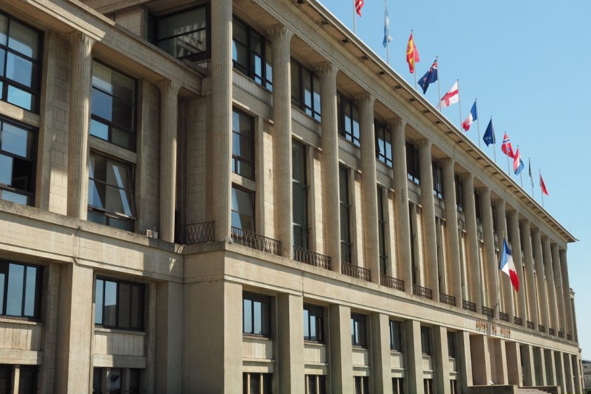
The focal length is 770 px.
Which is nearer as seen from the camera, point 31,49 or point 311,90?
point 31,49

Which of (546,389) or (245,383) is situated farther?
(546,389)

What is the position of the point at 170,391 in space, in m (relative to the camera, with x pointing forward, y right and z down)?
(29.71, -4.80, 7.46)

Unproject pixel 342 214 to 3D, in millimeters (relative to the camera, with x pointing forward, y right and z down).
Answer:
(44531, 2734, 1024)

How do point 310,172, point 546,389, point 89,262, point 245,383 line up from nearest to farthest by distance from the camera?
point 89,262, point 245,383, point 310,172, point 546,389

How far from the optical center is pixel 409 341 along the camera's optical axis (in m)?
47.8

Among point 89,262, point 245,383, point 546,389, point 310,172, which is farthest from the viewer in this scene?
point 546,389

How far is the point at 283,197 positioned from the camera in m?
36.2

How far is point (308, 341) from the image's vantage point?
37560mm

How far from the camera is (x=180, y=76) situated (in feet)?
108

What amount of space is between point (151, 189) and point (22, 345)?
9.03m

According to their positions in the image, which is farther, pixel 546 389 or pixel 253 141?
pixel 546 389

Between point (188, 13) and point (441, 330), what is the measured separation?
92.3ft

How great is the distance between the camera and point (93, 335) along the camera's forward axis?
27021mm

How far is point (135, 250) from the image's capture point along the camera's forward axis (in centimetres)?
2901

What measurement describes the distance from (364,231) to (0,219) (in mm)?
25766

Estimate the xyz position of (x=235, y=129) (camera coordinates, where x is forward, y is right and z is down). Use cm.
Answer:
(3573, -278, -311)

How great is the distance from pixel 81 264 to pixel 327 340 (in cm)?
1632

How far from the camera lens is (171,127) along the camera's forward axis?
32.0 meters

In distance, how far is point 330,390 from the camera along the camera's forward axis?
127 ft

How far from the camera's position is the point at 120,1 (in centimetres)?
3644

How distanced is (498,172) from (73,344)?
167ft

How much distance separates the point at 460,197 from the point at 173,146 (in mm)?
38494
